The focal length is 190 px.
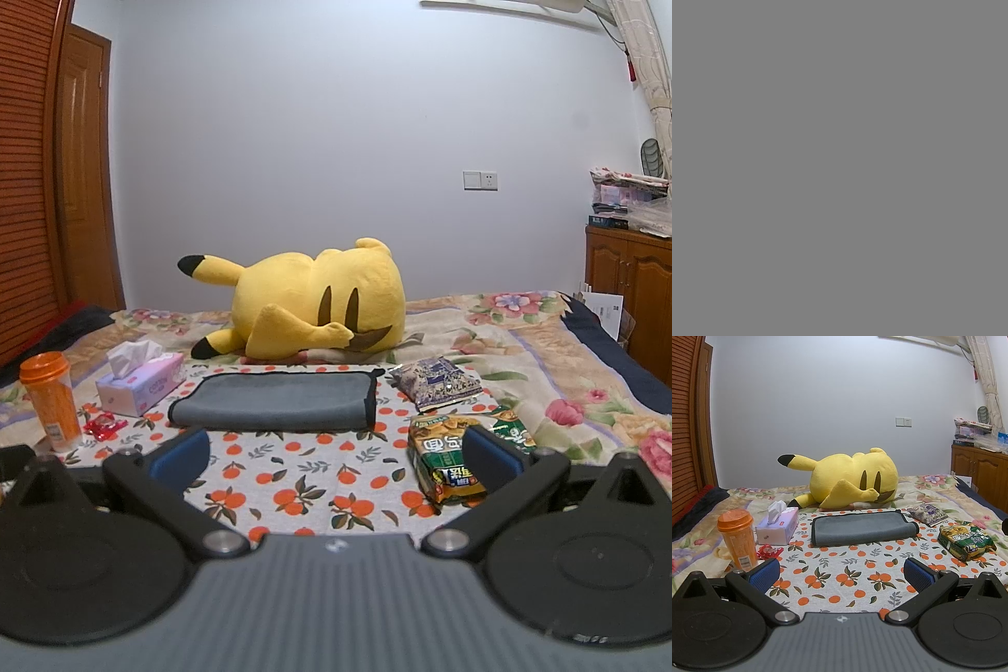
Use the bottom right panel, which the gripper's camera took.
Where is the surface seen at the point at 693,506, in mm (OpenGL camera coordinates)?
(-676, 0, -698)

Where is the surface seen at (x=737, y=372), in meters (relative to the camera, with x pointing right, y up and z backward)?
(-1.079, 1.410, -1.456)

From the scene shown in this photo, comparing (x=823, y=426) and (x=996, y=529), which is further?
(x=823, y=426)

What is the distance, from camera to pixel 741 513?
1.244 feet

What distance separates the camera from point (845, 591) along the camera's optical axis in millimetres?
342

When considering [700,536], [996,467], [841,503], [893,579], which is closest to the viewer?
[893,579]

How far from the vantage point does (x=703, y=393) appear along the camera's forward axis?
4.409 ft

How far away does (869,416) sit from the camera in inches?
68.41

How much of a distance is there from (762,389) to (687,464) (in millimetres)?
1268

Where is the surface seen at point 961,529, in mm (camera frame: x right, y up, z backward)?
(344, -69, -465)

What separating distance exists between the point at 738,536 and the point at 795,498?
497 mm

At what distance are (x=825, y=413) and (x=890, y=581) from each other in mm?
1713

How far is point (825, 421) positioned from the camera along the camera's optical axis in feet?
5.676

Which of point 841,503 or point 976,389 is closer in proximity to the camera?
point 841,503

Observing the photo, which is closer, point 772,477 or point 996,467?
point 996,467

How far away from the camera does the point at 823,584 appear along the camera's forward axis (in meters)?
0.364

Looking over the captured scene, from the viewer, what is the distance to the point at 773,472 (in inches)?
73.09

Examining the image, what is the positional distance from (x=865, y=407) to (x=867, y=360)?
0.546 m

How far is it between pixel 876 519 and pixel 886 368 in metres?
1.764

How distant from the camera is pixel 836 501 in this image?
75.7cm

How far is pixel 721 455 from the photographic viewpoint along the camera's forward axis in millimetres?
1743

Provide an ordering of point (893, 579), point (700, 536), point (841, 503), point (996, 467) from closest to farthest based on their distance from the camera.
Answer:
1. point (893, 579)
2. point (700, 536)
3. point (841, 503)
4. point (996, 467)

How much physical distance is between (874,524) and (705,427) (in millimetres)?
1935
